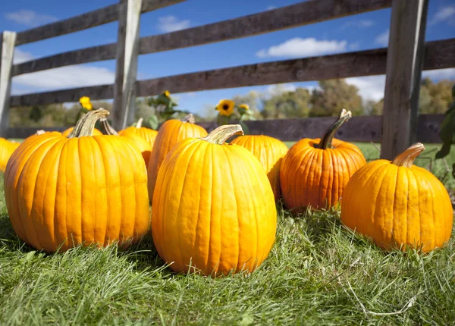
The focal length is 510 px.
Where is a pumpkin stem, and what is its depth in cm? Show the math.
Position in the image: (334, 130)
Edges: (321, 148), (348, 111)
Size in pixels = sqrt((348 - 321)**2 + (148 - 111)**2) = 46 px
Actual size ~ 12.7 cm
Distance = focal length * actual size / size in pixels = 510 * 12.7 / 46 = 140.8 cm
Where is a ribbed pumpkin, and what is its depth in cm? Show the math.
Position in the image: (212, 206)
Edges: (208, 136), (217, 273)
Size in pixels = sqrt((217 - 208)**2 + (273 - 136)**2) = 137 px
Actual size ~ 27.2 cm
Distance = focal length * actual size / size in pixels = 510 * 27.2 / 137 = 101.3 cm
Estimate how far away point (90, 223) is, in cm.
107.7
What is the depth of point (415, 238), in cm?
116.7
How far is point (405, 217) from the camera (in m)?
1.168
